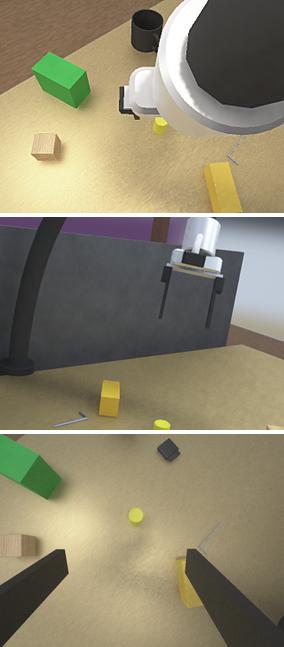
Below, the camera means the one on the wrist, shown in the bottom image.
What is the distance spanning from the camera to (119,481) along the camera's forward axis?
0.35 meters

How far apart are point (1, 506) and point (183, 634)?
1.621 feet

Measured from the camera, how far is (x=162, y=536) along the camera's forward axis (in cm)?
34.6

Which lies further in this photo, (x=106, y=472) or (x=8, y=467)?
(x=106, y=472)

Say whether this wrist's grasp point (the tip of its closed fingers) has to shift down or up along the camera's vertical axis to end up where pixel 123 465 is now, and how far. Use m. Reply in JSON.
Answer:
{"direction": "up", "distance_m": 0.196}

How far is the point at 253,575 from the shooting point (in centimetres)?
35.5

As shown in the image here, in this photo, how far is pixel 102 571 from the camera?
33.0cm

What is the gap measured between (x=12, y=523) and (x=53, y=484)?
123 mm

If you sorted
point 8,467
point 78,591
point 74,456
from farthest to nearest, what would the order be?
point 74,456
point 78,591
point 8,467

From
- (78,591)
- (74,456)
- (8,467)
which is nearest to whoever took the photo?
(8,467)

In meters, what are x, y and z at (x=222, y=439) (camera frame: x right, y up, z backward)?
(0.206, 0.258, -0.379)

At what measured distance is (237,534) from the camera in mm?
360

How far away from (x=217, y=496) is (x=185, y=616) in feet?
0.97

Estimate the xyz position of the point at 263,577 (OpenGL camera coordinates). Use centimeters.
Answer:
(29.4, -8.8, -35.6)

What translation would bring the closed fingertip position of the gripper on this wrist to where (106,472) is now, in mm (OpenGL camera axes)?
(-73, 175, -238)

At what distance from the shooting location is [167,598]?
335mm

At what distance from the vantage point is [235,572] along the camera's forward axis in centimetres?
35.2

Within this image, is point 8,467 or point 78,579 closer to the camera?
point 8,467

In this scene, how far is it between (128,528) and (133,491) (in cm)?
9.1

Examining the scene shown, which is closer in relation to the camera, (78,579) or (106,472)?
(78,579)

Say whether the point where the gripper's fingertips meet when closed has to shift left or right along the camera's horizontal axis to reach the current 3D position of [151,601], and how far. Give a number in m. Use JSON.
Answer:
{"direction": "right", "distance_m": 0.034}

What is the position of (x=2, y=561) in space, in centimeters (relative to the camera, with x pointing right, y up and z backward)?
(-29.8, -4.4, -31.7)

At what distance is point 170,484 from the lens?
358 millimetres

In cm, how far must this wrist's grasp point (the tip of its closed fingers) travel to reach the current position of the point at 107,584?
24.1

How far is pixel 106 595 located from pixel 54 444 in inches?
14.49

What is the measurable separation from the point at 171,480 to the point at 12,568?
0.41 m

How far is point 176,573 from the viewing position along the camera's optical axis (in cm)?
34.2
